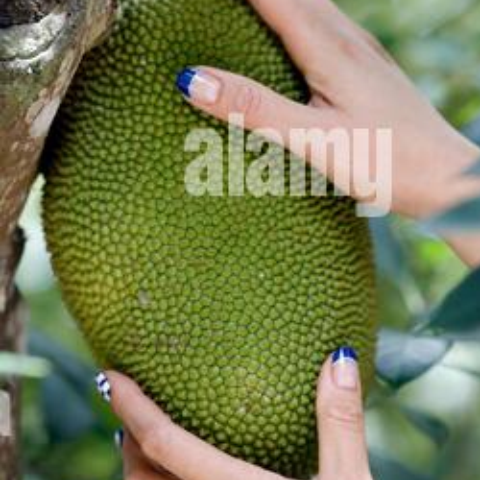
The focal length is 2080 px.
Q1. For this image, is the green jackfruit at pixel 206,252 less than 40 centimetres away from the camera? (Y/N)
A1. N

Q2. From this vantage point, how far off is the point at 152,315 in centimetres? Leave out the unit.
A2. 93.2

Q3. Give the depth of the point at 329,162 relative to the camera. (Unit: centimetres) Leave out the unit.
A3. 94.7

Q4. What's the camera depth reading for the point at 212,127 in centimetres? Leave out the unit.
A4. 95.7

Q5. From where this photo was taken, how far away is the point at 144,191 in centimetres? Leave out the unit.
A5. 94.1

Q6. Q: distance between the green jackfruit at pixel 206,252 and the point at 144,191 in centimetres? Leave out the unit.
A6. 3.9

